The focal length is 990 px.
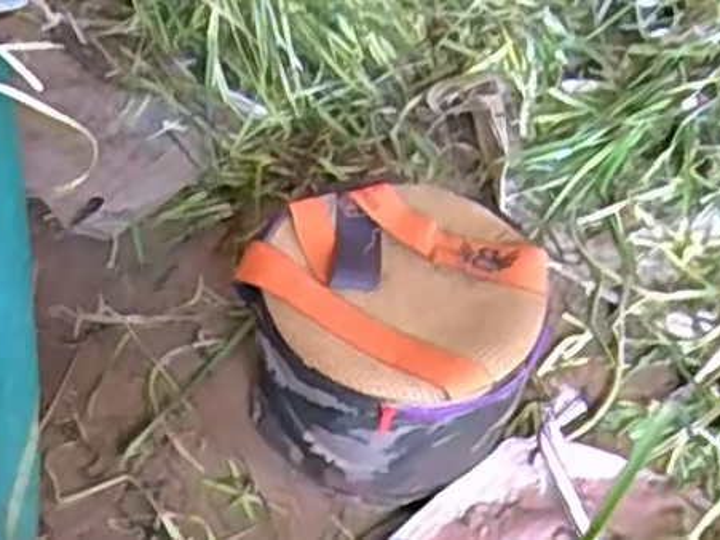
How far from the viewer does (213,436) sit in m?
0.882

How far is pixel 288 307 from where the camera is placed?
76.7cm

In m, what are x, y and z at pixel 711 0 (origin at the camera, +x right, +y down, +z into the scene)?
(0.421, -0.322, 1.204)

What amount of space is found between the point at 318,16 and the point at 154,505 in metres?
0.634

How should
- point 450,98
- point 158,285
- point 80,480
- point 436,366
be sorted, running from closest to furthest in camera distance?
point 436,366
point 80,480
point 158,285
point 450,98

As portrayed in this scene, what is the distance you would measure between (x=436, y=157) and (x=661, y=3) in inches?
13.85

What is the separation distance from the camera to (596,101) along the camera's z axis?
1.195 meters

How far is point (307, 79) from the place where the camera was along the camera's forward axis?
3.900 ft

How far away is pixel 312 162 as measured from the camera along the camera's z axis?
3.661 ft

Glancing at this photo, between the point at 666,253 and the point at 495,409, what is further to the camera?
the point at 666,253

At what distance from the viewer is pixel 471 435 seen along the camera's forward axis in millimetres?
806

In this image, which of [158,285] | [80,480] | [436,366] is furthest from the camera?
[158,285]

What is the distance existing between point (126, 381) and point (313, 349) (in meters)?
0.240

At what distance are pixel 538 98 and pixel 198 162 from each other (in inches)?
16.08

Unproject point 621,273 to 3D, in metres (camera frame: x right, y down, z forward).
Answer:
(0.272, 0.004, 1.042)

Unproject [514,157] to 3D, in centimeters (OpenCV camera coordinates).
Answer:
(17.6, -12.8, 113.5)

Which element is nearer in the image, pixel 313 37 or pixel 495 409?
pixel 495 409

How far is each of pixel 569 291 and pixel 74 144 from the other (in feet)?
1.864

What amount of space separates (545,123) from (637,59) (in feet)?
0.453

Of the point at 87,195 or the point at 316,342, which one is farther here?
the point at 87,195

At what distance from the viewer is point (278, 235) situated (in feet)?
2.692

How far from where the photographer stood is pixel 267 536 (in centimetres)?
82.4

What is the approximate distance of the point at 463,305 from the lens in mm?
799
